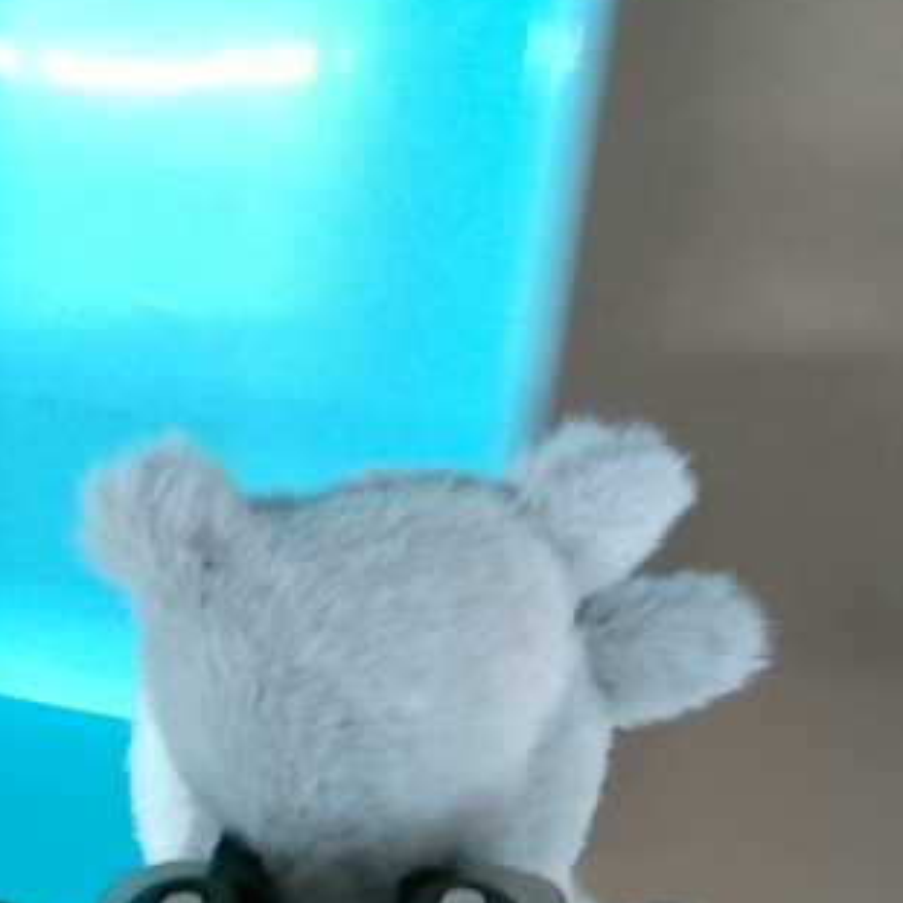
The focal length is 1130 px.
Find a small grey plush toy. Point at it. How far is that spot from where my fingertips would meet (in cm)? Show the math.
Where the fingertips would meet: pixel (349, 861), depth: about 16.4 cm
Small grey plush toy: pixel (385, 674), depth: about 13.1 cm
Ahead = object depth - fingertip depth = 13.1 - 16.4 = -3.3 cm
Right of the fingertips: about 0.6 cm
Down from the fingertips: about -3.4 cm
Distance = sqrt(ahead^2 + right^2 + down^2) = sqrt((-3.3)^2 + 0.6^2 + (-3.4)^2) = 4.8 cm
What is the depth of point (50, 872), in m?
0.34
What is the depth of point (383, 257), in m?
0.34
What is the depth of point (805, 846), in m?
0.38
